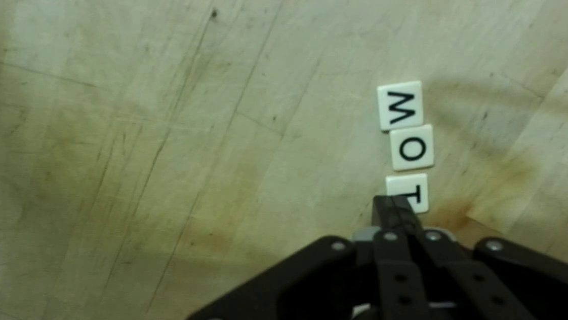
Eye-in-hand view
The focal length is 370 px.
[request] Quick check: width of the M-or-W tile at [401, 106]? No need to be exact. Write numbers in words.
[reply] Nineteen millimetres.
[request] Along the viewing direction, how far away is the M-or-W tile at [401, 106]? No need to be exact. Write numbers in words.
[reply] One hundred fifty-nine millimetres.
